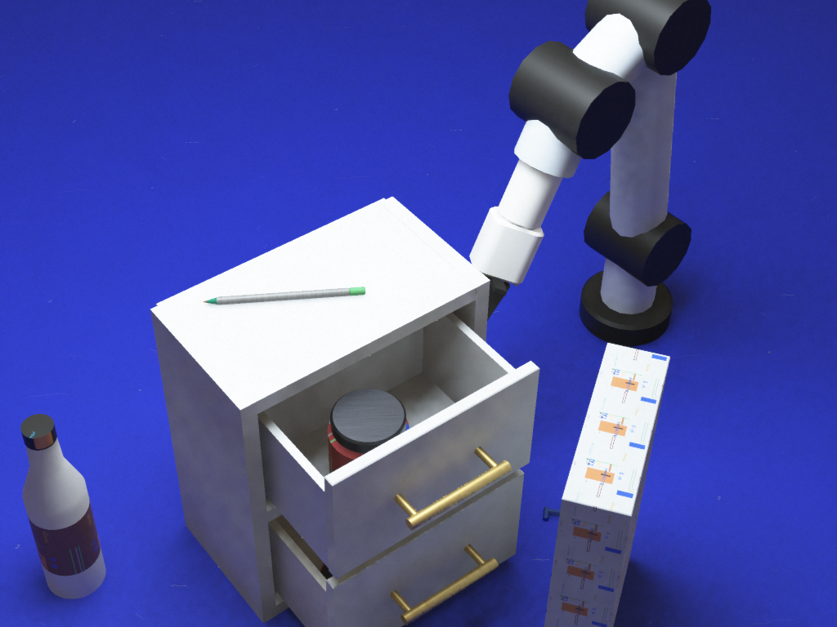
How far back from the lens is the pen @ (287, 295)? Give it in metres. Answer: 1.27
What's the distance to the box @ (606, 489) from the camera position? Give it in metres. Answer: 1.14
I'd like to know the distance between the pen @ (287, 295) and the surface at (490, 460). Give it in metres. Answer: 0.24
Which has the larger distance to the camera, the bottle @ (60, 514) or the surface at (524, 50)? Answer: surface at (524, 50)
Say the depth of the surface at (490, 460). Give it in metres. Answer: 1.25
